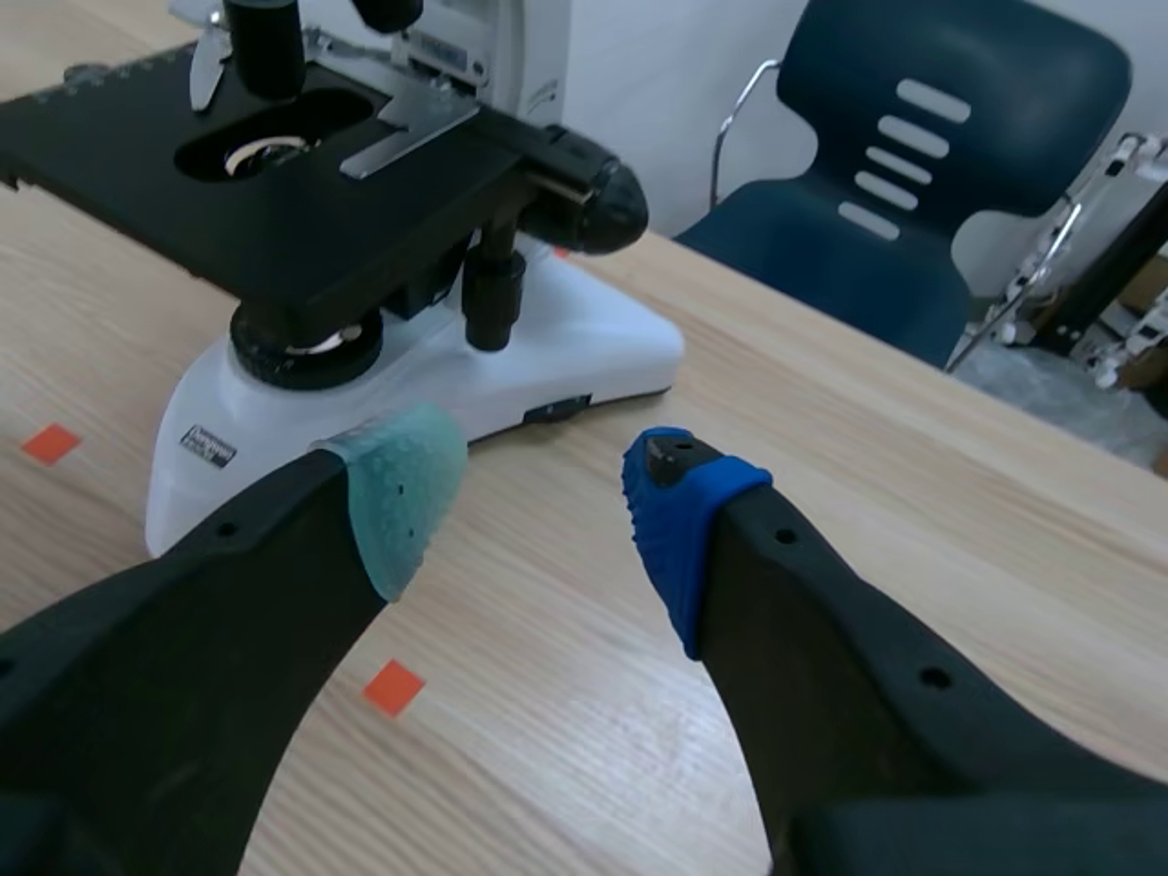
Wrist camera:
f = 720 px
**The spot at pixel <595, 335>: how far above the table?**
50 mm

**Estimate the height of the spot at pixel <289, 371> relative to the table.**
83 mm

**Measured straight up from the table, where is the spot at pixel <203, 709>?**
244 mm

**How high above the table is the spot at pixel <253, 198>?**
178 mm

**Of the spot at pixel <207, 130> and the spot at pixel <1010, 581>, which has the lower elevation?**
the spot at pixel <1010, 581>

